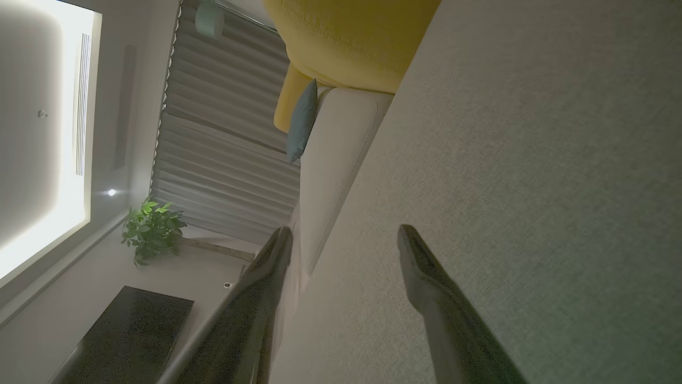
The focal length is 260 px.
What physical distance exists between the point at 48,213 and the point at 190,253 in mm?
1525

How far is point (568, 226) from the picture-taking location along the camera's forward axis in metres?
0.126

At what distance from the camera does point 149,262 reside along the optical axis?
10.509ft

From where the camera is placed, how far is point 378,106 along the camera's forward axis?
0.631 meters

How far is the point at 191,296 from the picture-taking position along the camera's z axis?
3.031 metres

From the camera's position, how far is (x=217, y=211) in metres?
4.133

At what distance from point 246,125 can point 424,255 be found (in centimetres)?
400.1

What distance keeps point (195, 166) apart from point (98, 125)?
3.860 feet

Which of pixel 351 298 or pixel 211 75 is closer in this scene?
pixel 351 298

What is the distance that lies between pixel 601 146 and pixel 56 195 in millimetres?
4220

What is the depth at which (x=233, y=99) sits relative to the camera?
3.481 meters

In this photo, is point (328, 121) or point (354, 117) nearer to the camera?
point (354, 117)

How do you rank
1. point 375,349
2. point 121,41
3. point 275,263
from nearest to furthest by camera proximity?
point 275,263
point 375,349
point 121,41

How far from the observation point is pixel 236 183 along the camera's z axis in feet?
13.027

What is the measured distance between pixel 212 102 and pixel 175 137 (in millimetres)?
724

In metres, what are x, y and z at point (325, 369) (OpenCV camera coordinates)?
(-0.019, 0.189, 0.314)

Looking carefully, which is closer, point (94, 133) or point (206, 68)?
point (94, 133)

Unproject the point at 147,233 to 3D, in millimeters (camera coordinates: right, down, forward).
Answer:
(-2339, 242, 3116)

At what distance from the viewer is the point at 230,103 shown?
137.60 inches

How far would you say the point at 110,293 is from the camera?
2693mm

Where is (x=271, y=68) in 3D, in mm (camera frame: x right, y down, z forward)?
(-905, -1882, 3371)

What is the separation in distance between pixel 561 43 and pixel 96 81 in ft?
12.012

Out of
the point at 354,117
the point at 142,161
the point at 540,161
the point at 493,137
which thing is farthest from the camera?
the point at 142,161
